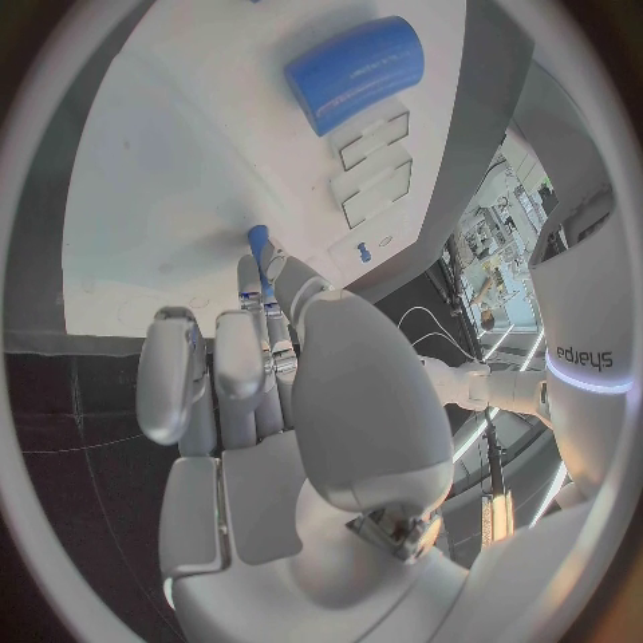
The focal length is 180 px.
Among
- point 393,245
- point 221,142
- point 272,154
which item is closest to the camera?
point 221,142

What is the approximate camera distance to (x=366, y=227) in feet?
0.665

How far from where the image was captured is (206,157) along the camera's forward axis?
7.4 centimetres

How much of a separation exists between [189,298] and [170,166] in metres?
0.124

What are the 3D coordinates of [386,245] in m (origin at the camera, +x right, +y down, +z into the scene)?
(0.118, -0.100, 0.277)

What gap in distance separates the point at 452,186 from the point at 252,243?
288mm

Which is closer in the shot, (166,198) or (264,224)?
(166,198)

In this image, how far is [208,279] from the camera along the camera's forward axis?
15.9 cm

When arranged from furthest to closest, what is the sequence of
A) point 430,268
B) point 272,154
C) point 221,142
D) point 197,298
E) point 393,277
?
1. point 430,268
2. point 393,277
3. point 197,298
4. point 272,154
5. point 221,142

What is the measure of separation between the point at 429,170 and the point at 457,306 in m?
0.696

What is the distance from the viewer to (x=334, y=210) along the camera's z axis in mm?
162

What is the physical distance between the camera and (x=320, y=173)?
120mm

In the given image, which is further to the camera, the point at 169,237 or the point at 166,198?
the point at 169,237

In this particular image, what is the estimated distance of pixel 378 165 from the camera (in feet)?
0.370

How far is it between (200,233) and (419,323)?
0.816 metres

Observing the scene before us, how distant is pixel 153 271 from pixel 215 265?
56mm

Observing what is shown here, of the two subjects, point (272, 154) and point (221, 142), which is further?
point (272, 154)

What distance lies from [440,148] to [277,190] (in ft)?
0.561

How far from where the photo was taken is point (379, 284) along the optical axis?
503 mm

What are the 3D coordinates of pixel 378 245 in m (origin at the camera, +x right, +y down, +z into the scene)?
(0.099, -0.095, 0.265)

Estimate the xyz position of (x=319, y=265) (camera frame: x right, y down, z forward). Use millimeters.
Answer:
(5, -59, 236)

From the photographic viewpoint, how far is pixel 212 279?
0.532 ft

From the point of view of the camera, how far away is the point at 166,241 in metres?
0.101
